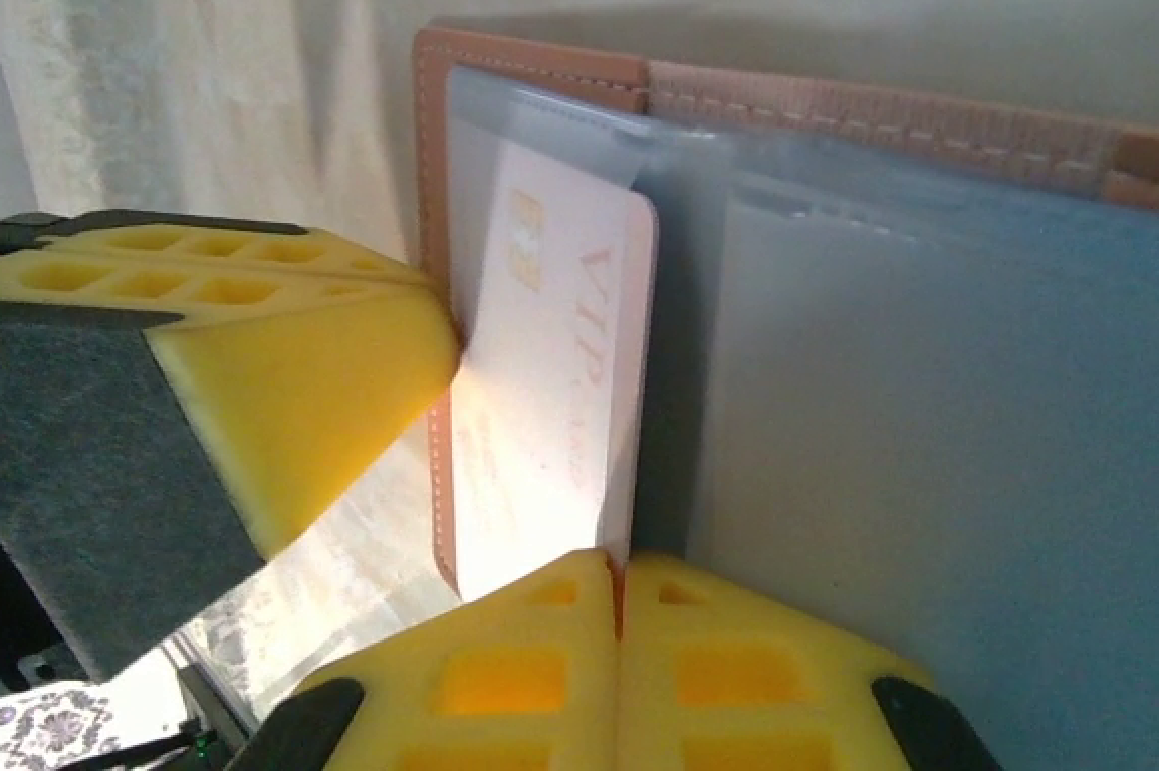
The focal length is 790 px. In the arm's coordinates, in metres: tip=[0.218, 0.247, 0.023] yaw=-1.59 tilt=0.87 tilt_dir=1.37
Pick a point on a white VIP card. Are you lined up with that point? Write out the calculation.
White VIP card: pixel (553, 390)
Spot straight below the gripper: (701, 547)
Gap right in the image ≈ -0.017 m
Gap up in the image ≈ 0.020 m
Image right, in the arm's axes = (cos(yaw), sin(yaw)) = (cos(-1.59), sin(-1.59)) = (-0.019, -1.000)
Image up, in the arm's axes = (-sin(yaw), cos(yaw)) = (1.000, -0.019)
Move = gap right × image right + gap up × image up = -0.017 × (-0.019, -1.000) + 0.020 × (1.000, -0.019) = (0.020, 0.017) m
New position = tip + move = (0.218, 0.247) + (0.020, 0.017) = (0.238, 0.264) m
Distance to move = √(0.020² + 0.017²) = 0.026 m
Lined up (within 0.02 m)? 0.026 ≥ 0.02, so no
